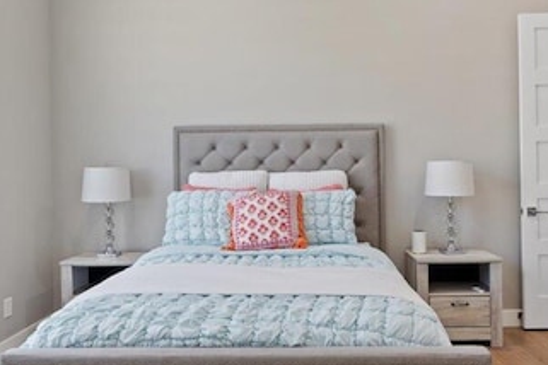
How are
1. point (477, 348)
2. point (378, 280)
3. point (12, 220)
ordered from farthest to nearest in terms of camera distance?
point (12, 220) → point (378, 280) → point (477, 348)

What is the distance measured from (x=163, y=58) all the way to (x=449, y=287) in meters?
2.57

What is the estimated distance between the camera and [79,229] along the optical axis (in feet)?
13.6

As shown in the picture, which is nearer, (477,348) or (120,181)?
(477,348)

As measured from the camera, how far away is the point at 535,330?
381 cm

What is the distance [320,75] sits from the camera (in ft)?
13.1

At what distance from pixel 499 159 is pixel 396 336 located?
2494 mm

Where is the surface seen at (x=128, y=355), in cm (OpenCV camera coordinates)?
(-45, 54, 179)

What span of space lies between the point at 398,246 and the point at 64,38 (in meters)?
2.85

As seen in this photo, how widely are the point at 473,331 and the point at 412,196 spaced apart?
0.99m

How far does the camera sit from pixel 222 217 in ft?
11.3

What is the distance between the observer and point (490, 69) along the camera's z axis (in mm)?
3907

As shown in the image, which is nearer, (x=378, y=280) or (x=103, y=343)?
(x=103, y=343)

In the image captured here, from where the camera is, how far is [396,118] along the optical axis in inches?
156

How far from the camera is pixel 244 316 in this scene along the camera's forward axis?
6.57 feet

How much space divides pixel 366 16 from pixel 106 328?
2.89m

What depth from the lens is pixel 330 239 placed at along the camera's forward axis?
11.4 ft

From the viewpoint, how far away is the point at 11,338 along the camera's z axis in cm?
360

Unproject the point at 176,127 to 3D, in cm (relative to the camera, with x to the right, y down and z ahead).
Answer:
(-69, -40, 405)

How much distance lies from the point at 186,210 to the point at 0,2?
1720 millimetres

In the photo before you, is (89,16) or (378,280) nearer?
(378,280)

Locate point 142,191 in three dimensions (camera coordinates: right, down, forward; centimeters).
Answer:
(-95, 6, 412)

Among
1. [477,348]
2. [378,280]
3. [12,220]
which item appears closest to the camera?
[477,348]
